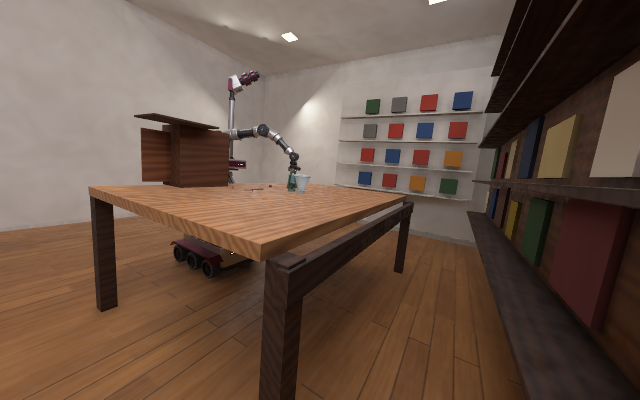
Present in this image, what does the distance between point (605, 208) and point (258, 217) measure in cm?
97.5

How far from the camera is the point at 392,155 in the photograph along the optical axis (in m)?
3.661

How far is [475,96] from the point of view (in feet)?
10.154

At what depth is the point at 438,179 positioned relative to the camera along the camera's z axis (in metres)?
3.405

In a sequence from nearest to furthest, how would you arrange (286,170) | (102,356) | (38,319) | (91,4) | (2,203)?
(102,356) → (38,319) → (2,203) → (91,4) → (286,170)

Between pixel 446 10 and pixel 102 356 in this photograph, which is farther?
pixel 446 10

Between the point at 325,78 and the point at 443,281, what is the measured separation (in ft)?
13.530

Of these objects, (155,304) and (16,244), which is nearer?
(155,304)

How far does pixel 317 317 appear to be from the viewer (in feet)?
4.921

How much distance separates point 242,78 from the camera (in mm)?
2050

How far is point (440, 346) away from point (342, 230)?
241.2 centimetres

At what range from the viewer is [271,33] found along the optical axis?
3542 millimetres

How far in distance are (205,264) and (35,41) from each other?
321.3cm

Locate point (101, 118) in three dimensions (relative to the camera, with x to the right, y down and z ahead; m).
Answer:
(-2.927, -1.092, 3.021)

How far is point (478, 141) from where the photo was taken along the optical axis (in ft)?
10.227

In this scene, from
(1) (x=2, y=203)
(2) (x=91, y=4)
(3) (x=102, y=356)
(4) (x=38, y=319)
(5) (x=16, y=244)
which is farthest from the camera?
(2) (x=91, y=4)

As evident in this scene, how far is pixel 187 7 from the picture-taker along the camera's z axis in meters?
3.093

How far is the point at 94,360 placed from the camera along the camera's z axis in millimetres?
1062

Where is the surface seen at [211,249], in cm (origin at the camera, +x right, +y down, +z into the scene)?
(-93.3, 42.5, 193.8)

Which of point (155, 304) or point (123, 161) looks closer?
point (155, 304)

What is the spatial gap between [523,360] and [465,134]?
3354 mm

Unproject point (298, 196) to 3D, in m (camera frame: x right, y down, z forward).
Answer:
(-0.145, -0.024, 1.526)

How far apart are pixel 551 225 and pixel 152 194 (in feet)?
5.800
